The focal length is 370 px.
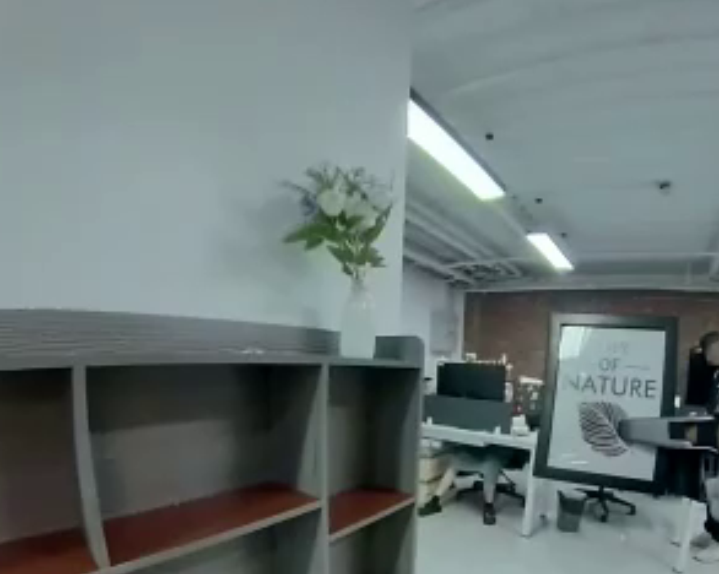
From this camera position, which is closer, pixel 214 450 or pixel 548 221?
pixel 214 450

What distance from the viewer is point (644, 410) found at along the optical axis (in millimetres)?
320

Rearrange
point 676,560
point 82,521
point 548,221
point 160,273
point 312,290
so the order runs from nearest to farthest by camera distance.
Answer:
point 82,521
point 160,273
point 312,290
point 676,560
point 548,221

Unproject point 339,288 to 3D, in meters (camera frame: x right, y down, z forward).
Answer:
(-0.039, 0.002, 0.758)

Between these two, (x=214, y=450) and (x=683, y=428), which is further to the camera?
(x=214, y=450)

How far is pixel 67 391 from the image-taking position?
346 mm

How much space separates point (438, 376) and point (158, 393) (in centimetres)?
281.7

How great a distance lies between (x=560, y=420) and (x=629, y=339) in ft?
0.42

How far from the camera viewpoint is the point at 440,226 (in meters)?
4.06

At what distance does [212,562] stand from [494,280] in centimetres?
516.4

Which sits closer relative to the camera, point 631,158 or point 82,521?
point 82,521

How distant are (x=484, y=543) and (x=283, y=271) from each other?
245.8 centimetres

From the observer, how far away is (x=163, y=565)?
1.344 ft

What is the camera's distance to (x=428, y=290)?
205.64 inches

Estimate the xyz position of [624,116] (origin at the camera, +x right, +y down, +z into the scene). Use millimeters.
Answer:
(1630, -1238, 2137)

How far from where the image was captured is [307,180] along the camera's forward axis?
724 millimetres

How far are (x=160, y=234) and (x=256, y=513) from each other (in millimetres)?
407

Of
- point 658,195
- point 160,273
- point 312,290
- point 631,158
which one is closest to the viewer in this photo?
point 160,273

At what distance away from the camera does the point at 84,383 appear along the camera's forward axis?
31.1 cm

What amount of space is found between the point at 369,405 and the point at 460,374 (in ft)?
7.68

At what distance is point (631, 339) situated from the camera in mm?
364

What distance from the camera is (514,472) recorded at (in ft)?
10.50

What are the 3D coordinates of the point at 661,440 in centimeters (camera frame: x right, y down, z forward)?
(30.4, 13.3, 27.7)
